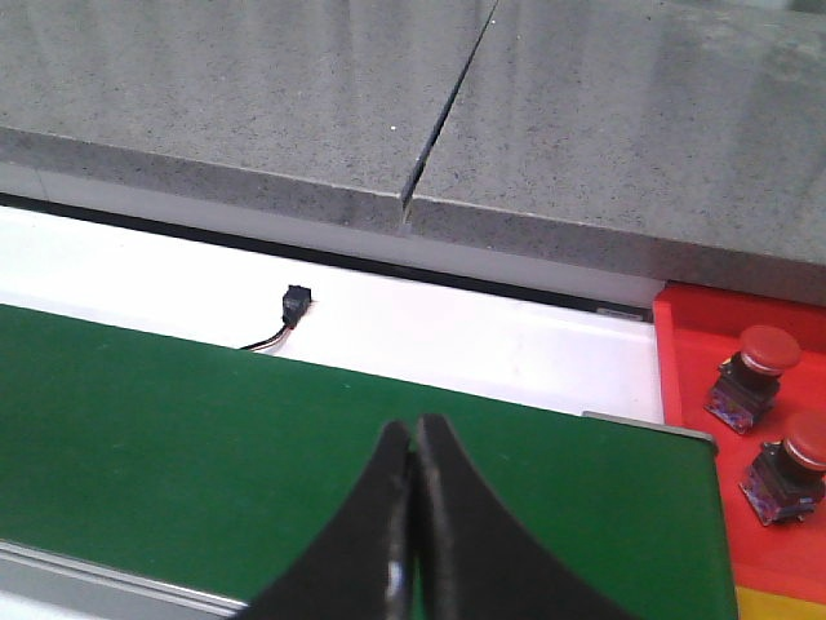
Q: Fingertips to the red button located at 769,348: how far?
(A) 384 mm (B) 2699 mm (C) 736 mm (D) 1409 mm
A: A
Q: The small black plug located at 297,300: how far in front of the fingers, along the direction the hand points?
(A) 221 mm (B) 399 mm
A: B
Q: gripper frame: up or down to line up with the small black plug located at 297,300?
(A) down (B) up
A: A
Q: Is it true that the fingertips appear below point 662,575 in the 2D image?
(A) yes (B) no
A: B
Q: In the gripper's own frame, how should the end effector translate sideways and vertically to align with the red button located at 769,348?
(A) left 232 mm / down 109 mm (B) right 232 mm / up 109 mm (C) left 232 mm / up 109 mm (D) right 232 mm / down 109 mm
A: D
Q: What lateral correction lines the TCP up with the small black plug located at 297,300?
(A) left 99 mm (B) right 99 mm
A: A
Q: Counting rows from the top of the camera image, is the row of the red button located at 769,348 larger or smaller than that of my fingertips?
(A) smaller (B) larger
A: A
